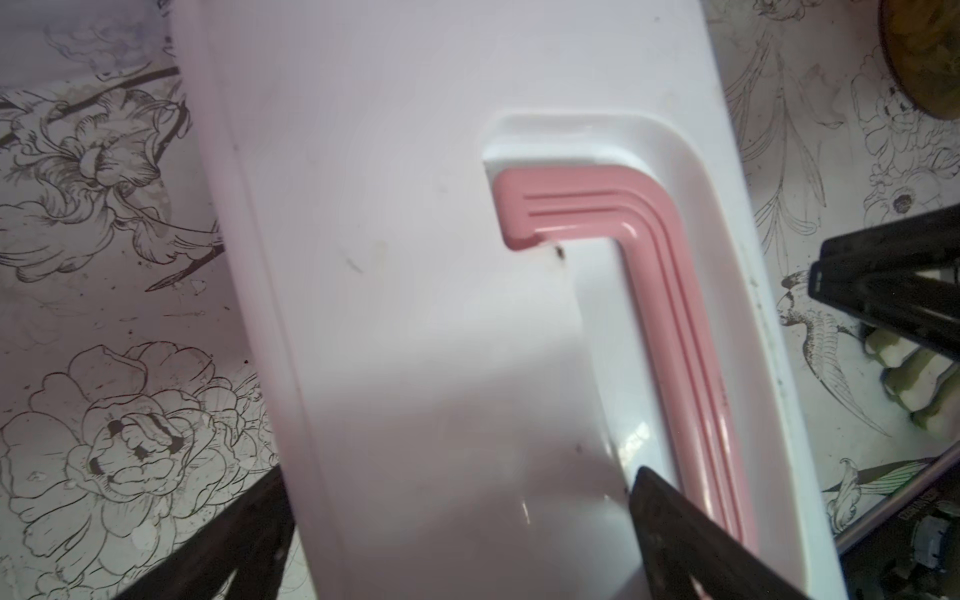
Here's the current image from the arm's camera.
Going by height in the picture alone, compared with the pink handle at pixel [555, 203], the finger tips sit lower.
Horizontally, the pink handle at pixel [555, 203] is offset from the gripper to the right.
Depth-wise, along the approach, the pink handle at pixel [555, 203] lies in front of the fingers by 2.8 cm.
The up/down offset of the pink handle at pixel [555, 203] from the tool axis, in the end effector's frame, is 6.8 cm up.
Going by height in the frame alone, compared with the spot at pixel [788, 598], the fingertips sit higher.
